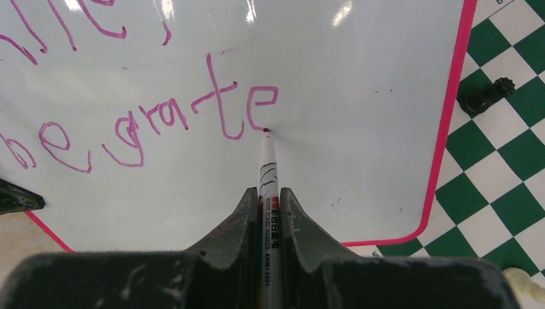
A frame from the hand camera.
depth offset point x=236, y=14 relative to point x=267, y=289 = 2.5 inches
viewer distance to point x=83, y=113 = 8.0 inches
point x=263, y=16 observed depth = 6.1 inches
